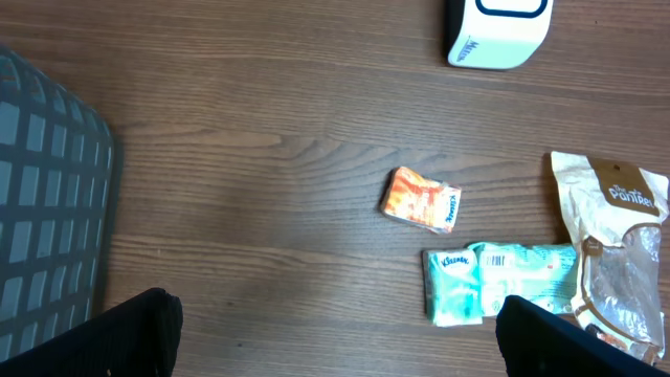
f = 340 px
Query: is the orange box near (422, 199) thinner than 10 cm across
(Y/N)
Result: Y
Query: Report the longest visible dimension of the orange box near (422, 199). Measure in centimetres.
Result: About 7.5 cm, I think.
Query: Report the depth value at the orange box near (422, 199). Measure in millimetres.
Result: The depth is 350 mm.
